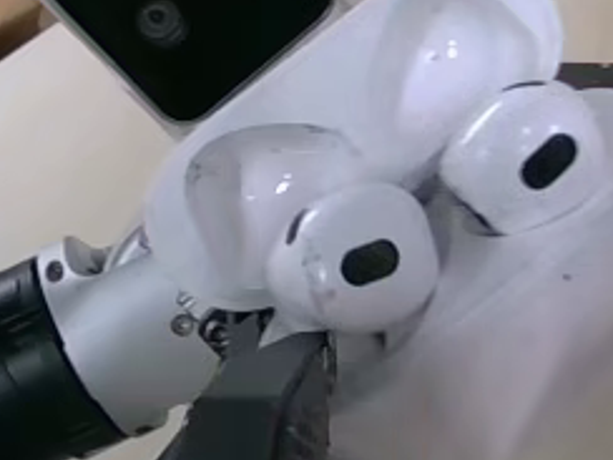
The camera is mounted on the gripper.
To grasp the white earbud at x=526, y=162, the gripper must open about 2 centimetres.
